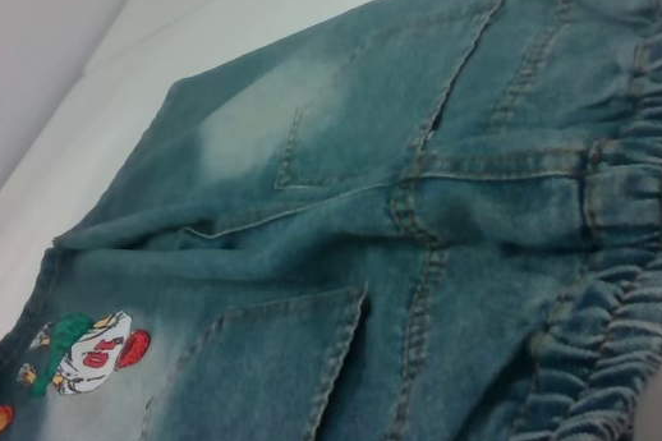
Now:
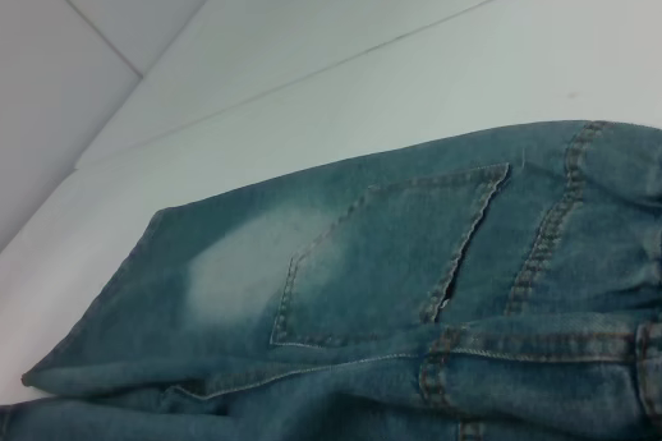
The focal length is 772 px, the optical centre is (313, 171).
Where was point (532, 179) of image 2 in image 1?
[526, 6]
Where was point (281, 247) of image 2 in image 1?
[286, 100]
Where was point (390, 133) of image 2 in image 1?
out of view
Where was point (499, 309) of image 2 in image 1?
[482, 129]
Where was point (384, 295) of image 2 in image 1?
[378, 131]
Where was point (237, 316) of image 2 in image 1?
[245, 167]
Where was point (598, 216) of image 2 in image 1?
[583, 32]
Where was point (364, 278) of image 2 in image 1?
[362, 118]
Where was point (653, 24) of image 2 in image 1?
out of view
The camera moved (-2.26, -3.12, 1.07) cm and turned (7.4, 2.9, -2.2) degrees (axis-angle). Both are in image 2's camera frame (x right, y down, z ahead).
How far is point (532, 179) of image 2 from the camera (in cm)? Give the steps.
Match in image 1: (526, 6)
Lens distortion: small
Corrected for the turn = (526, 6) rotated by (-7.4, -2.9, 2.2) degrees = (485, 117)
Shift in y = 117 - 179 = -62 px
Pixels from centre = 117 - 171 = -54 px
Depth = (focal length × move down - pixels from centre × move ahead) / shift = (772 × (-3.12) - (-54) × 1.07) / (-62) = (-2408.64 - (-57.78)) / (-62) = -2350.86 / (-62) = 37.9 cm
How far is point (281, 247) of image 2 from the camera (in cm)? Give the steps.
Match in image 1: (286, 100)
Lens distortion: small
Corrected for the turn = (286, 100) rotated by (-7.4, -2.9, 2.2) degrees = (248, 198)
Shift in y = 198 - 247 = -49 px
Pixels from centre = 198 - 171 = 27 px
Depth = (focal length × move down - pixels from centre × move ahead) / shift = (772 × (-3.12) - 27 × 1.07) / (-49) = (-2408.64 - 28.89) / (-49) = -2437.53 / (-49) = 49.7 cm
